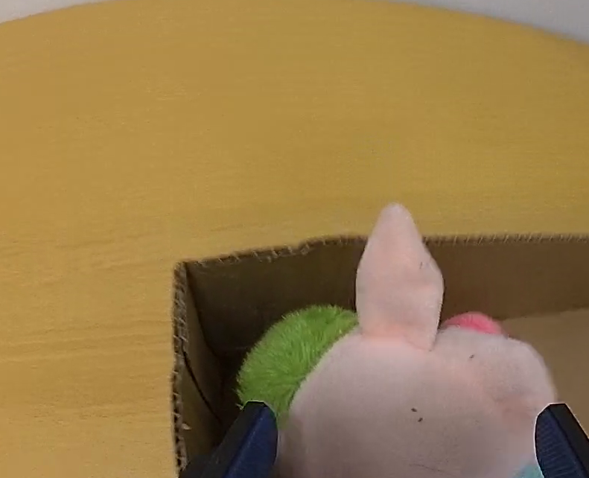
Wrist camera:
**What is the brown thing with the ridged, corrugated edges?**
It is an open cardboard box.

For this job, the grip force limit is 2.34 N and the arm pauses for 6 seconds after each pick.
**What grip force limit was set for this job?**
The grip force limit is 2.34 N.

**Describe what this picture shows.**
A gripper's dark fingers are on either side of a pale pink plush toy in an open cardboard box, with a fuzzy green object beside it, on a yellowish wooden surface.

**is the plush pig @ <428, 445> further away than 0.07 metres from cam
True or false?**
True

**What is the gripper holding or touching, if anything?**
A pale pink plush toy is between its fingers

